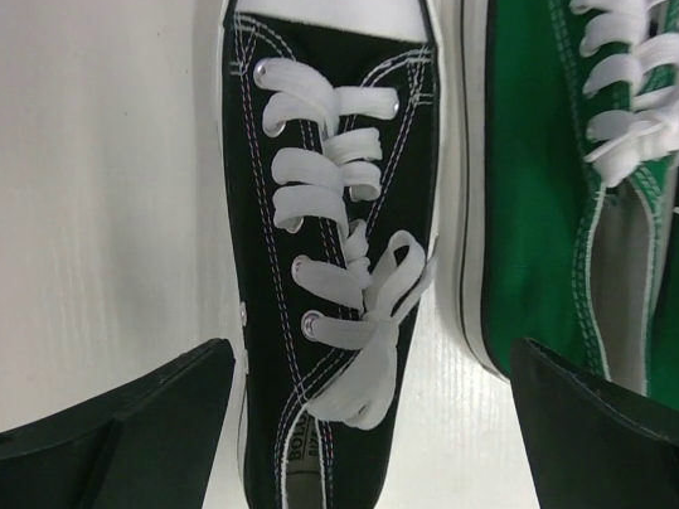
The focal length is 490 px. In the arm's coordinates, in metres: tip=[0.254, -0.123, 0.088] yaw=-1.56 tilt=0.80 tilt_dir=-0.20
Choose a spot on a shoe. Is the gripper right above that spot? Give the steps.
Shoe: pixel (331, 88)
Spot straight below the gripper: (368, 351)
Error right in the image ≈ -0.009 m
Error up in the image ≈ 0.081 m
Image right, in the arm's axes = (cos(yaw), sin(yaw)) = (cos(-1.56), sin(-1.56)) = (0.011, -1.000)
Image up, in the arm's axes = (-sin(yaw), cos(yaw)) = (1.000, 0.011)
Move = error right × image right + error up × image up = -0.009 × (0.011, -1.000) + 0.081 × (1.000, 0.011) = (0.081, 0.010) m
Target = tip + move = (0.254, -0.123) + (0.081, 0.010) = (0.335, -0.113) m
Length of the move = √(0.081² + 0.010²) = 0.082 m
Lined up (within 0.02 m)? 0.082 ≥ 0.02, so no
